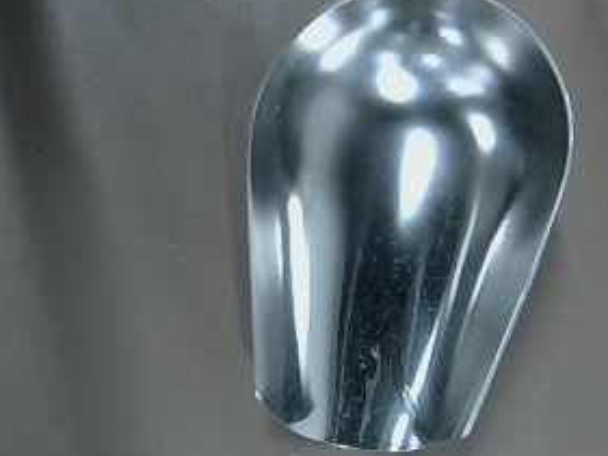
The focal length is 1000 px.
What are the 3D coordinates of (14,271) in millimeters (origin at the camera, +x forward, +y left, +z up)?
(338, 100, -15)

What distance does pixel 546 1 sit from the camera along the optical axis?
0.359 metres

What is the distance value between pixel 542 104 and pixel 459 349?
0.255 feet

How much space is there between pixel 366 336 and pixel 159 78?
116mm

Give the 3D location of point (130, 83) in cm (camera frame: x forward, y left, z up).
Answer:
(34.9, 6.0, 5.0)

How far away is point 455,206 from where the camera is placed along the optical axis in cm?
31.4

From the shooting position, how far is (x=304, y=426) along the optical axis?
32.1cm

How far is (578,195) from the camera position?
1.149ft

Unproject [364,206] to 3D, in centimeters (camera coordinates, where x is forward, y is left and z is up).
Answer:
(31.3, -1.8, 0.6)

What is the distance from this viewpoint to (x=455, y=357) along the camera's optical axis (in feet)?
1.040

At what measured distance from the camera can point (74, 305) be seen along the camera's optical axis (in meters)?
0.338

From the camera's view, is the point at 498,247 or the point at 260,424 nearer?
the point at 498,247

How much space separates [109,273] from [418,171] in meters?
0.110

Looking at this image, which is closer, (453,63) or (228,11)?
(453,63)

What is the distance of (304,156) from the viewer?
31.2 centimetres

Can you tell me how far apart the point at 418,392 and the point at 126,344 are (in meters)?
0.100

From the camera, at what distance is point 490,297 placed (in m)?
0.316

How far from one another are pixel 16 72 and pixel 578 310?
20.9cm

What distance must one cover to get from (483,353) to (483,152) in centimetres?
6.2

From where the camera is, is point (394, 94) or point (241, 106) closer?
point (394, 94)

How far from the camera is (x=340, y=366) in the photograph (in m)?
0.317
